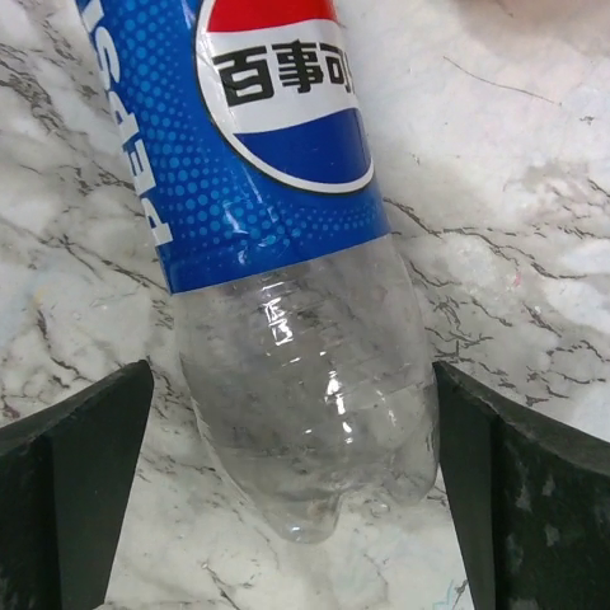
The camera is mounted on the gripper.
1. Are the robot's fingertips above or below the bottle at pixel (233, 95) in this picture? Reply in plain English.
In the picture, the robot's fingertips are below the bottle at pixel (233, 95).
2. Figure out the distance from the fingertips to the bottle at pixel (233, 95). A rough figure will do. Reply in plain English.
The straight-line distance between the gripper tips and the bottle at pixel (233, 95) is 0.08 metres.
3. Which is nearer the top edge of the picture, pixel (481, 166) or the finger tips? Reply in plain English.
Pixel (481, 166) is nearer the top of the picture than the finger tips.
